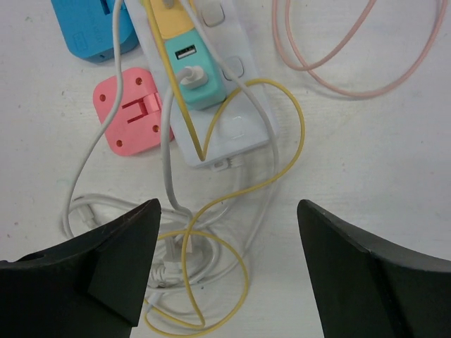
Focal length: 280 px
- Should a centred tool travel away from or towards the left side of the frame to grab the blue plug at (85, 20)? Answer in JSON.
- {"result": "towards"}
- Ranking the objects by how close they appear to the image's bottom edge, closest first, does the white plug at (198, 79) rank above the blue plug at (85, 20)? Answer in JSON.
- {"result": "yes"}
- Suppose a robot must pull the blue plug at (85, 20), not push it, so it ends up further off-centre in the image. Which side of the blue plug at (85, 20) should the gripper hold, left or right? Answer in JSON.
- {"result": "left"}
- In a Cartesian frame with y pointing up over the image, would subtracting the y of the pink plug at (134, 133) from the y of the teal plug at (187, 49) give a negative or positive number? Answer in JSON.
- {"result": "positive"}
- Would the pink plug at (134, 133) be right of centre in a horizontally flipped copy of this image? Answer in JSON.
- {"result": "yes"}
